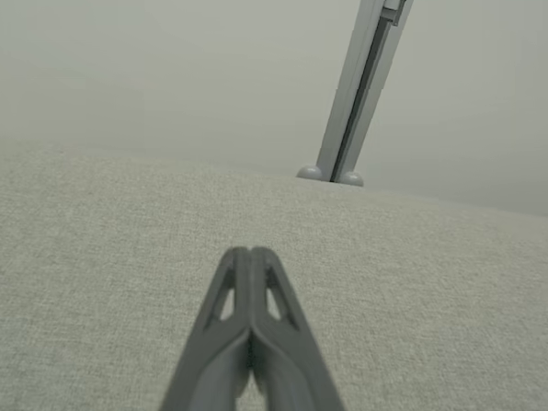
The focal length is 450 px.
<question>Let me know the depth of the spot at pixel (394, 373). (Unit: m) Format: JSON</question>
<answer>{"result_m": 0.23}</answer>
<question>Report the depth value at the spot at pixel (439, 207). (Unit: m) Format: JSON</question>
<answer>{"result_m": 0.43}</answer>
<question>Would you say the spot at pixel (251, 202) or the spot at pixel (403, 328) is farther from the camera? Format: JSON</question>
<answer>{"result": "spot at pixel (251, 202)"}</answer>
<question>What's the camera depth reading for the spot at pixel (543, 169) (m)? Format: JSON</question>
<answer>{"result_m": 0.76}</answer>
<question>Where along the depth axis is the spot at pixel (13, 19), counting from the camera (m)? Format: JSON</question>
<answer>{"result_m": 0.65}</answer>
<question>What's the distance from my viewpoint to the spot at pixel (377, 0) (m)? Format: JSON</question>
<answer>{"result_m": 0.64}</answer>
